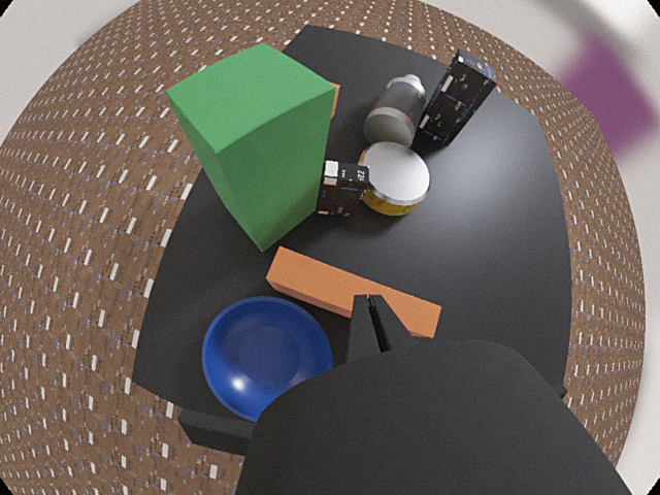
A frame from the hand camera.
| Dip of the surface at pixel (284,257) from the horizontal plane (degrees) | 0 deg |
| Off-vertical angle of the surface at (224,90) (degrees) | 90 deg |
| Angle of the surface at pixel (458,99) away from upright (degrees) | 0 deg |
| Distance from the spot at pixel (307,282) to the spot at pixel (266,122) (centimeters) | 11.2 centimeters |
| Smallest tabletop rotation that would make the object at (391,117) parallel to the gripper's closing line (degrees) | 66 deg |
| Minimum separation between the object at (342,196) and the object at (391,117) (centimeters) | 8.9 centimeters |
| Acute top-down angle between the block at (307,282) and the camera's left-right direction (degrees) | 20 deg |
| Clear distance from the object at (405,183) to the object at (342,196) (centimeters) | 0.9 centimeters |
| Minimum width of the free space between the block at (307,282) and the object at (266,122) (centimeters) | 2.5 centimeters |
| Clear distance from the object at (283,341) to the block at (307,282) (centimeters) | 0.7 centimeters |
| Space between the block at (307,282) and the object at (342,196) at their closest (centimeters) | 6.6 centimeters |
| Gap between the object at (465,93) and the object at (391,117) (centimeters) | 0.5 centimeters |
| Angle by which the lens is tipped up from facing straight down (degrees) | 18 deg |
